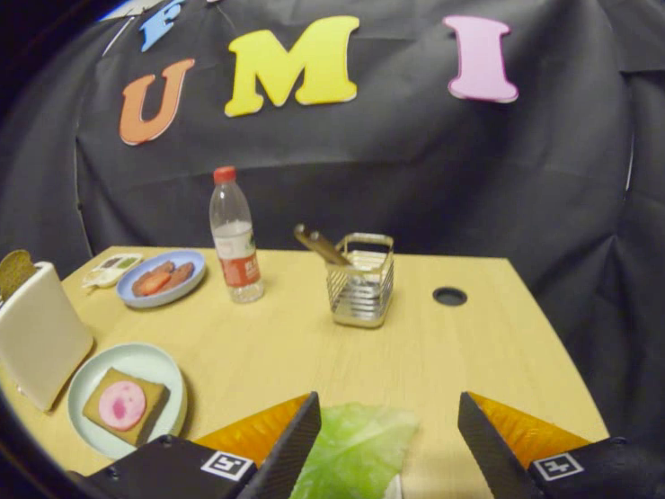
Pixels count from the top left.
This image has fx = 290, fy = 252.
1. At what distance from the camera does point column 631, row 342 appear? Tell me briefly.
Roughly 362 millimetres from the viewpoint.
2. Is the upright plastic bottle at column 234, row 236 nearer to the camera than the wooden table at column 315, row 354, or the other way round? Answer in a sentence.
The wooden table is nearer.
3. What is the distance between the pale green plate at column 159, row 363 and the upright plastic bottle at column 234, row 236, measured point to point? Tell me briefly.
Somewhere around 229 millimetres.
4. Taking 200 millimetres as the threshold, is the pale green plate at column 159, row 363 beyond it from the camera?
yes
5. how much farther is point column 581, row 334 compared to the brown handle at column 321, row 245
Tell me briefly.
by 269 millimetres
